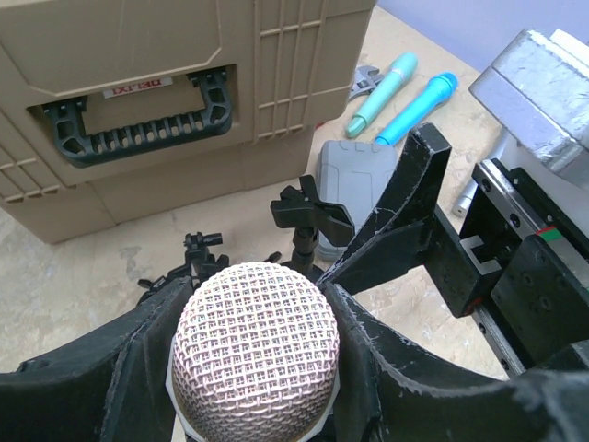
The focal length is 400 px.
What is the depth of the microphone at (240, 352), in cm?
10.2
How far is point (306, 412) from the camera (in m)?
0.10
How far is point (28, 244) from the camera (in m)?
0.57
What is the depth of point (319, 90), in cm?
39.7
